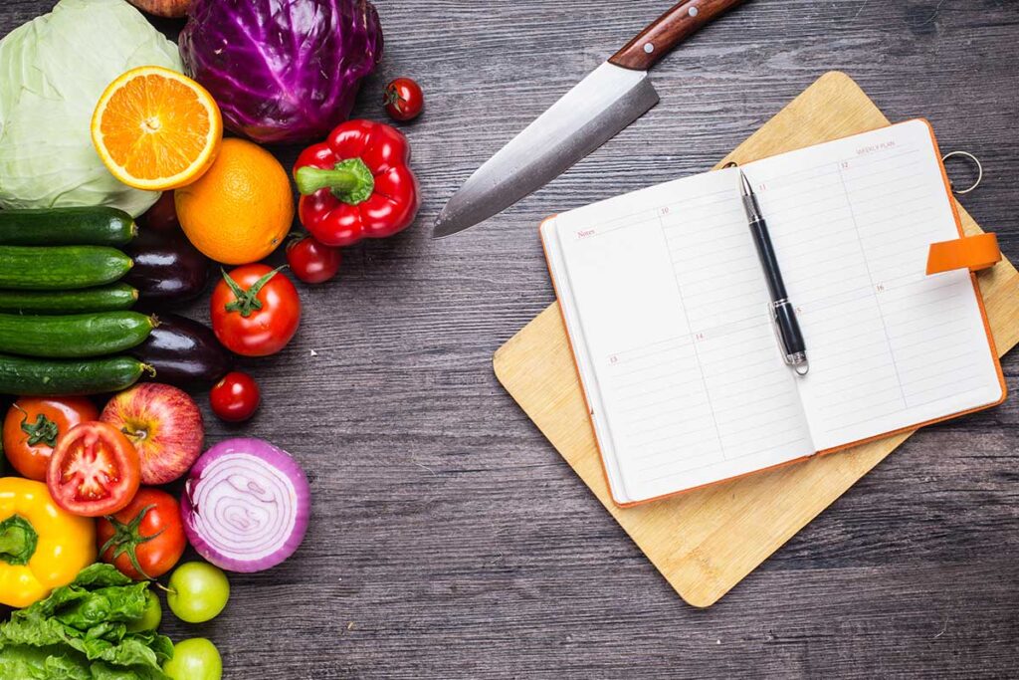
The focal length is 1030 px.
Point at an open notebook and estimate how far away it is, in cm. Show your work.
Pixel: (720, 333)
Edge pixels: (578, 361), (973, 275)
Apparent span = √((973 − 578)² + (361 − 275)²) = 404 px
Physical span ≈ 27.1 cm
Depth = focal length × physical span / apparent span = 1030 × 27.1 / 404 = 69.1 cm
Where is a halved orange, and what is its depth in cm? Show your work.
Pixel: (156, 128)
Edge pixels: (95, 113), (218, 144)
Apparent span = √((218 − 95)² + (144 − 113)²) = 127 px
Physical span ≈ 8.0 cm
Depth = focal length × physical span / apparent span = 1030 × 8.0 / 127 = 64.9 cm
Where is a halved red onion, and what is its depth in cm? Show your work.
Pixel: (246, 505)
Edge pixels: (239, 570), (252, 438)
Apparent span = √((252 − 239)² + (570 − 438)²) = 133 px
Physical span ≈ 9.0 cm
Depth = focal length × physical span / apparent span = 1030 × 9.0 / 133 = 69.7 cm
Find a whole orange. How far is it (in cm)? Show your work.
Pixel: (238, 205)
Edge pixels: (209, 257), (267, 151)
Apparent span = √((267 − 209)² + (257 − 151)²) = 121 px
Physical span ≈ 7.9 cm
Depth = focal length × physical span / apparent span = 1030 × 7.9 / 121 = 67.2 cm
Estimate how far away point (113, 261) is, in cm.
66.1
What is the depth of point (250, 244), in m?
0.689
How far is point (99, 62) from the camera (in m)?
0.672
